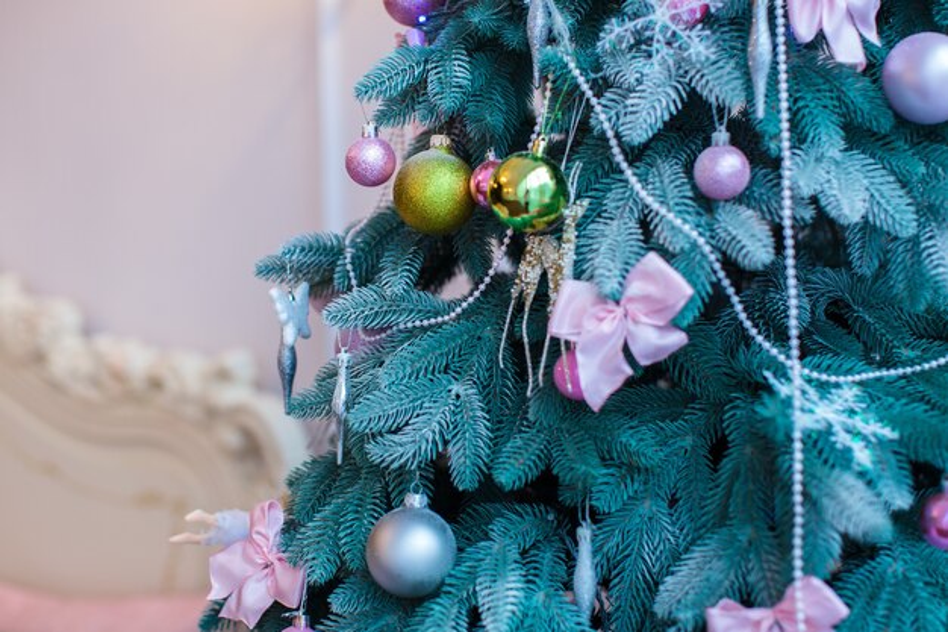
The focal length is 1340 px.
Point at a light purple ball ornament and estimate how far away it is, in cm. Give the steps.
Location: (723, 170)
Edge pixels: (721, 132), (723, 200)
Size in the image = √((723 − 721)² + (200 − 132)²) = 68 px
Real size ≈ 5.0 cm
Distance from the camera = focal length × real size / size in the image = 1340 × 5.0 / 68 = 98.5 cm
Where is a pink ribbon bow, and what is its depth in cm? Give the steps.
Location: (621, 325)
Edge pixels: (577, 362), (680, 275)
Size in the image = √((680 − 577)² + (362 − 275)²) = 135 px
Real size ≈ 9.9 cm
Distance from the camera = focal length × real size / size in the image = 1340 × 9.9 / 135 = 98.3 cm
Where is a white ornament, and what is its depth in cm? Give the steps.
Location: (291, 332)
Edge pixels: (286, 409), (297, 285)
Size in the image = √((297 − 286)² + (409 − 285)²) = 124 px
Real size ≈ 10.8 cm
Distance from the camera = focal length × real size / size in the image = 1340 × 10.8 / 124 = 116.7 cm
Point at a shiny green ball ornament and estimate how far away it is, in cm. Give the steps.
Location: (433, 190)
Edge pixels: (432, 234), (436, 137)
Size in the image = √((436 − 432)² + (234 − 137)²) = 97 px
Real size ≈ 8.0 cm
Distance from the camera = focal length × real size / size in the image = 1340 × 8.0 / 97 = 110.5 cm
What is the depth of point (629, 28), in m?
1.025
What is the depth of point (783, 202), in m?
0.994
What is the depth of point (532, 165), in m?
1.010
